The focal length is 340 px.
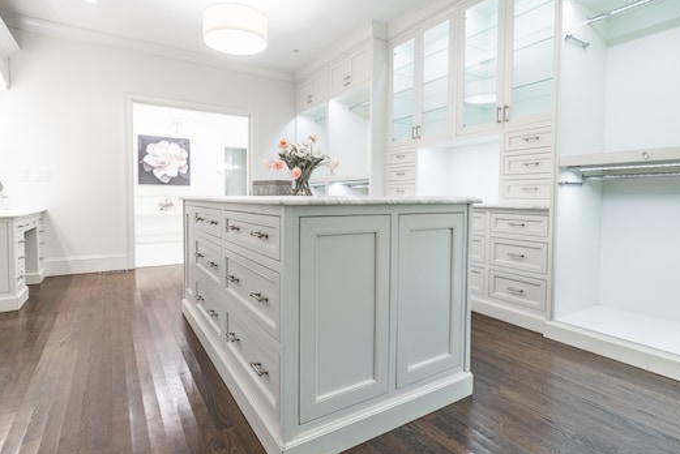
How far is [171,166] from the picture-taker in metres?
6.75

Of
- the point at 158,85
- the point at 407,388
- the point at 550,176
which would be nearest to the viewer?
the point at 407,388

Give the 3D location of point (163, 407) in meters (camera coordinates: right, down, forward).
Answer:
(-0.76, 0.77, 1.43)

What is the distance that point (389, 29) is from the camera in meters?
3.75

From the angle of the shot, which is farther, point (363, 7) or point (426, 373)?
point (363, 7)

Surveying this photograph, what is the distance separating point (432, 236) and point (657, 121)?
6.61 ft

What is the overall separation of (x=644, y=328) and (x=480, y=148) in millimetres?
1767

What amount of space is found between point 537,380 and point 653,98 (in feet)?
6.53

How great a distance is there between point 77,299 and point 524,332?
3.54 metres

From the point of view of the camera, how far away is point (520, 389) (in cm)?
172

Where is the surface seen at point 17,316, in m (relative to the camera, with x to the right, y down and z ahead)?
(-2.41, 0.66, 2.36)

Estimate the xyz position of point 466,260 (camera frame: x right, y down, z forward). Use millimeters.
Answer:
(562, 146, 1606)

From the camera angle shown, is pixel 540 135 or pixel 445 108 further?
pixel 445 108

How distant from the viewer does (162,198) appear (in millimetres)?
6692

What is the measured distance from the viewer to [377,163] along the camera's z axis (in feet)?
12.5

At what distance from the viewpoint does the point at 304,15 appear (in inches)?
136

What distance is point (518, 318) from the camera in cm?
258

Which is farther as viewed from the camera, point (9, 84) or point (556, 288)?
point (9, 84)

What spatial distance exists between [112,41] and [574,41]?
4535mm

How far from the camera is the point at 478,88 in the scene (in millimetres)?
2911

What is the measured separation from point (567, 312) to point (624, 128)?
52.3 inches

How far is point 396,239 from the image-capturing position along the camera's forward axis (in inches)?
52.9

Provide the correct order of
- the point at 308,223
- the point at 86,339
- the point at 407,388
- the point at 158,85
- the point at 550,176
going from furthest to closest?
the point at 158,85
the point at 550,176
the point at 86,339
the point at 407,388
the point at 308,223
